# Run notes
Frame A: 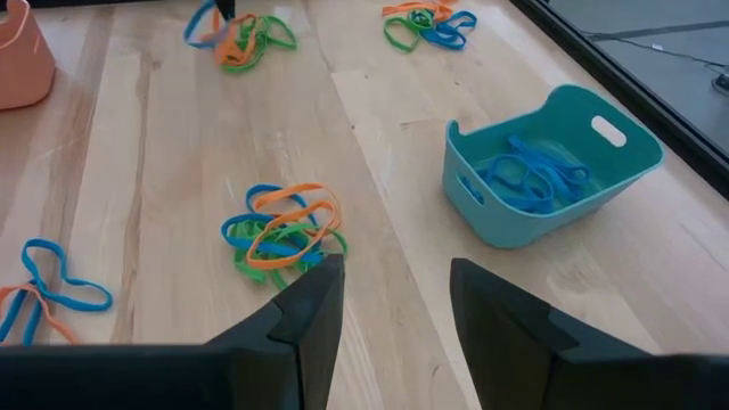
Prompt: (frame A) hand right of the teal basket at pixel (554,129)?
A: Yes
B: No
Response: B

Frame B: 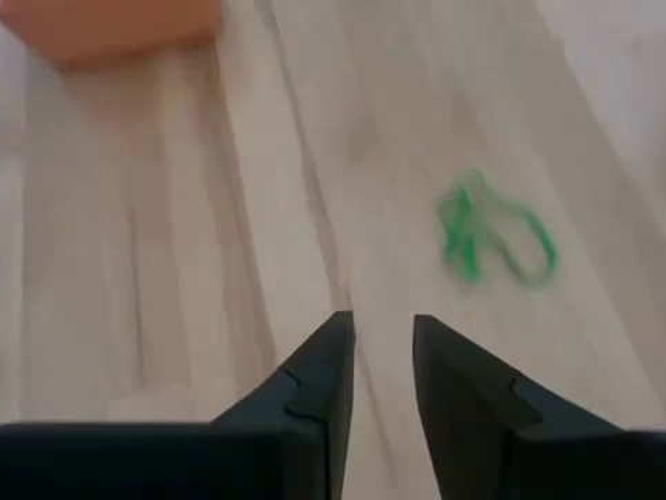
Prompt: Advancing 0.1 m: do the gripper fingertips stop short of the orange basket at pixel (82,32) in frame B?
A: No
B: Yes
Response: B

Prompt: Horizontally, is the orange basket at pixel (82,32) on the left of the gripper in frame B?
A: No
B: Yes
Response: B

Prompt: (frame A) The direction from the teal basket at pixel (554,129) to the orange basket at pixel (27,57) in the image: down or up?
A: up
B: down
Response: A

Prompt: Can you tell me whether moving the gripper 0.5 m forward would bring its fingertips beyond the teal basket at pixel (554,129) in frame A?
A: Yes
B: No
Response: A

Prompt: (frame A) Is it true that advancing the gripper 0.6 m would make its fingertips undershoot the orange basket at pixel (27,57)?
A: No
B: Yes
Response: A

